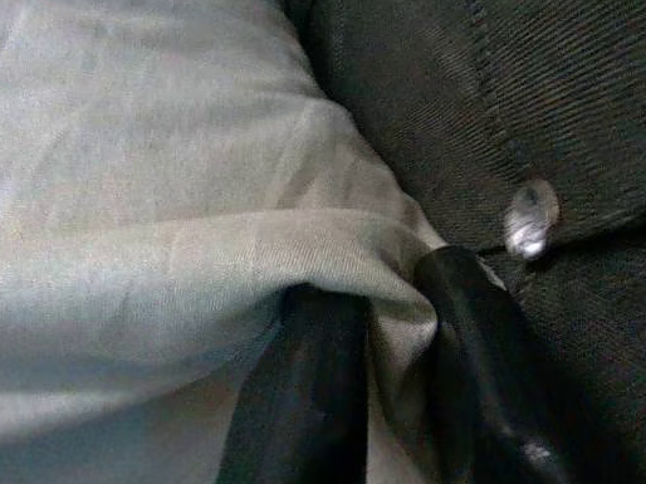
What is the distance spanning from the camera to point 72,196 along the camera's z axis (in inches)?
4.03

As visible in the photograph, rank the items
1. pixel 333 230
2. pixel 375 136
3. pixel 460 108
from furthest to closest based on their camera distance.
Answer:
pixel 375 136 → pixel 460 108 → pixel 333 230

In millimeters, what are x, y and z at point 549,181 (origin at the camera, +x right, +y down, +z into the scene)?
(38, -10, 84)

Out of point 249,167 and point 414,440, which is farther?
point 249,167

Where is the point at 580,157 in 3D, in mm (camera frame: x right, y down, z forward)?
(40, -13, 77)

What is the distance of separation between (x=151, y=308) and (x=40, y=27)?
0.12 metres

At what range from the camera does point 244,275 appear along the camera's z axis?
0.07 m

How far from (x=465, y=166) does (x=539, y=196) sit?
0.081 feet

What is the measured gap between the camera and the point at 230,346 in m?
0.08

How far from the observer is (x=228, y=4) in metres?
0.19

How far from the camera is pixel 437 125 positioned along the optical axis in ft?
0.39

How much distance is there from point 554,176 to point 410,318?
0.03 meters

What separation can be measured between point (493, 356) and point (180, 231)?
1.95 inches

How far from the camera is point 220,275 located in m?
0.07

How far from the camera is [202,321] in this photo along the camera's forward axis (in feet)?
0.25

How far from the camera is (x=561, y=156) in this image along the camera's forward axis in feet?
0.27

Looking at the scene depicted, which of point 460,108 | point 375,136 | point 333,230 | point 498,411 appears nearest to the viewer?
point 498,411

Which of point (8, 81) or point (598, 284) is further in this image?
point (8, 81)

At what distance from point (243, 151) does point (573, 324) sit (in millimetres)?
80

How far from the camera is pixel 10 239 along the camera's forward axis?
0.10 m

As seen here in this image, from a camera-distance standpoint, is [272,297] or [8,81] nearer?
[272,297]

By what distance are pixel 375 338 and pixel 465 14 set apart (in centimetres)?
6.9

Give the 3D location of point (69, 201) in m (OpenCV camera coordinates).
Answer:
(-0.048, -0.008, 0.101)
